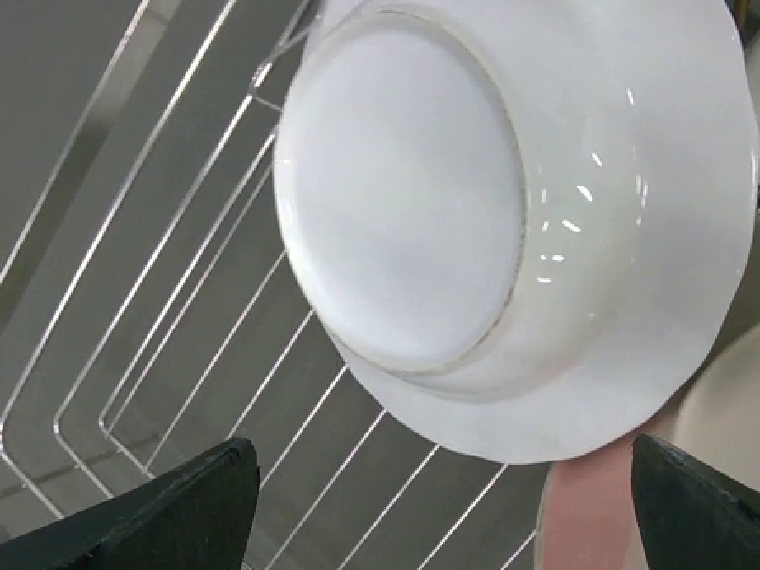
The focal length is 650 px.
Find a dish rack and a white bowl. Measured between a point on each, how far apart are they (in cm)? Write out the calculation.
Dish rack: at (149, 331), depth ≈ 37.6 cm
White bowl: at (515, 170), depth ≈ 18.0 cm
Gap in the image plane ≈ 19.3 cm
Depth gap = 37.6 - 18.0 = 19.6 cm
Distance = √(gap in the image plane² + depth gap²) = √(19.3² + 19.6²) = 27.5 cm
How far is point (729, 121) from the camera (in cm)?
16.8
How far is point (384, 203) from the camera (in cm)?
20.7
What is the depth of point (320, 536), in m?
0.353
